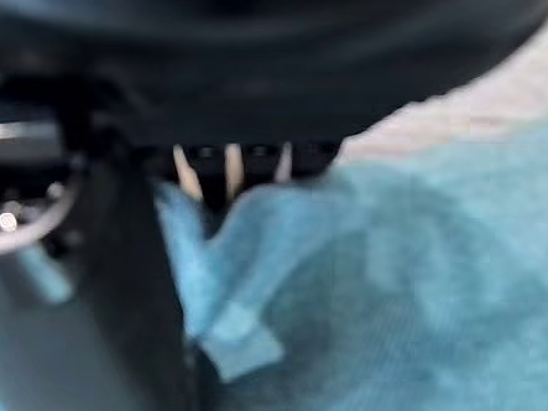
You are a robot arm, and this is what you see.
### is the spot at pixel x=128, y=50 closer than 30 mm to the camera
no

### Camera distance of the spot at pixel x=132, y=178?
77 mm

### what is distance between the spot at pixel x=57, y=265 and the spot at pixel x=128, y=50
35 mm

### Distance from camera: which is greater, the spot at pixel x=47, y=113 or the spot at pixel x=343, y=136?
the spot at pixel x=343, y=136

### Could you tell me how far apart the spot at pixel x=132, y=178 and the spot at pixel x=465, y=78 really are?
64 mm

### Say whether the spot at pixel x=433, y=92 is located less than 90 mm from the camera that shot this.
yes

